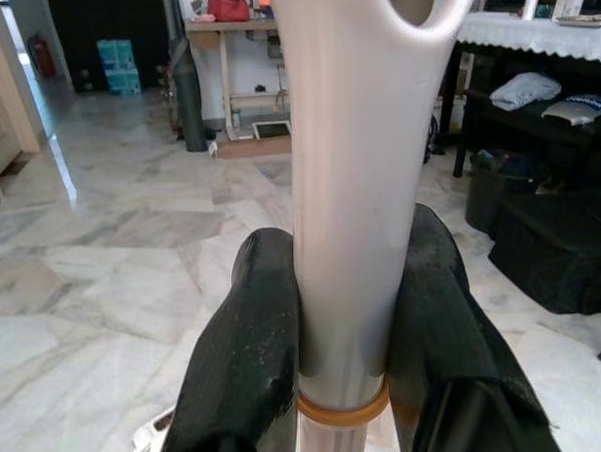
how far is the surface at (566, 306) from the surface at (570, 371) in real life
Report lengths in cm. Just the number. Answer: 23.1
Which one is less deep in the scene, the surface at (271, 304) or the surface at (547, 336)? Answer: surface at (271, 304)
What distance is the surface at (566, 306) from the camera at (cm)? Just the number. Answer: 115.7
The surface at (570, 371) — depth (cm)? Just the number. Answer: 99.4
